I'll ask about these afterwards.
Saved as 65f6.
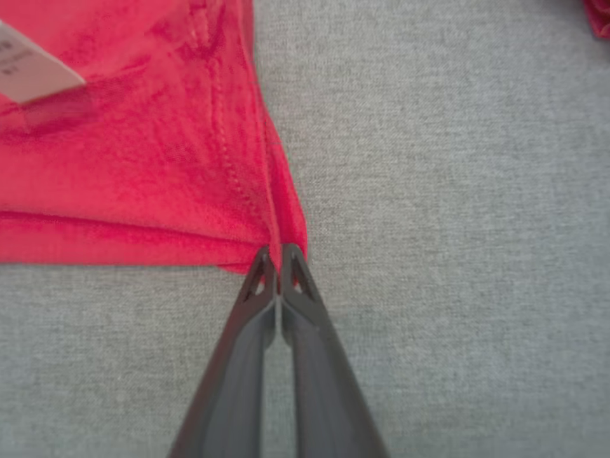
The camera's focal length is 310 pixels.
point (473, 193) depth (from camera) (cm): 12.2
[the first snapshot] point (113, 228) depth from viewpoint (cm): 10.8
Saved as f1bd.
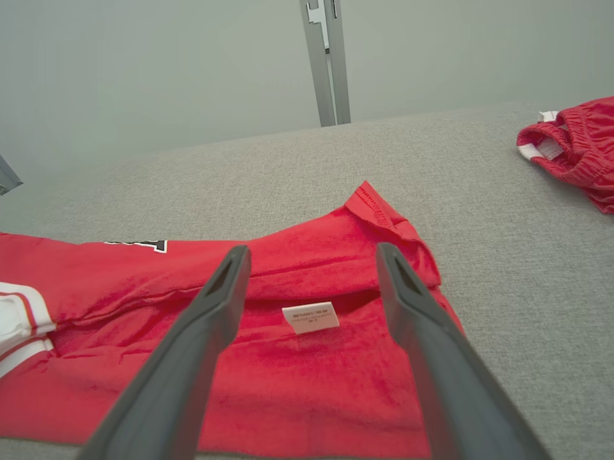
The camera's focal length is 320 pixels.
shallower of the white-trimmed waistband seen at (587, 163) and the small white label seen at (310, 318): small white label
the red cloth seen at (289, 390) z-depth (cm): 17.0
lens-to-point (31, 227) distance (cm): 38.7
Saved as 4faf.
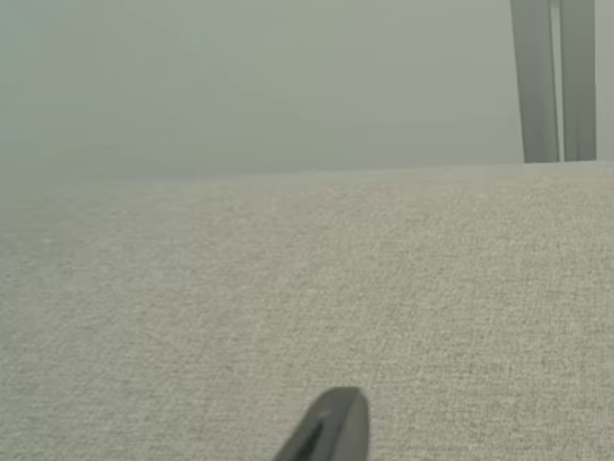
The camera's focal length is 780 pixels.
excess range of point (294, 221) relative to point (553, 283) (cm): 11.7
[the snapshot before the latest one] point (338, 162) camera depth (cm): 34.9
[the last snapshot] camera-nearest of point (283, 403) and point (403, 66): point (283, 403)
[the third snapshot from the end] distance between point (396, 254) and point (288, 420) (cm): 7.1
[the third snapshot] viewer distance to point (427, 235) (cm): 38.5
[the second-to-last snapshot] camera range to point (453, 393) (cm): 6.2
